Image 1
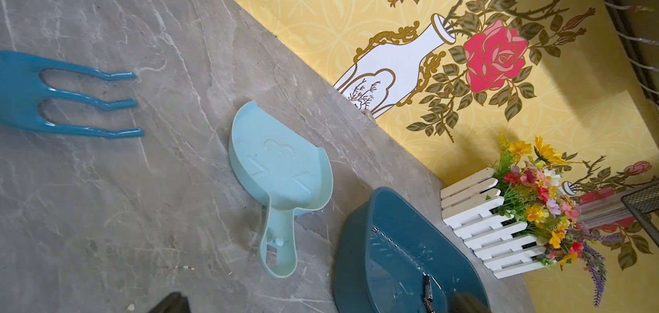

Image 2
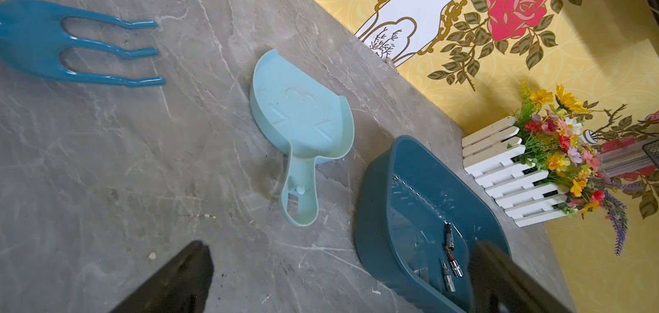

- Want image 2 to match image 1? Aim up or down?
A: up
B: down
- A
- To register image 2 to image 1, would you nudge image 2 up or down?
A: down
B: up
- A
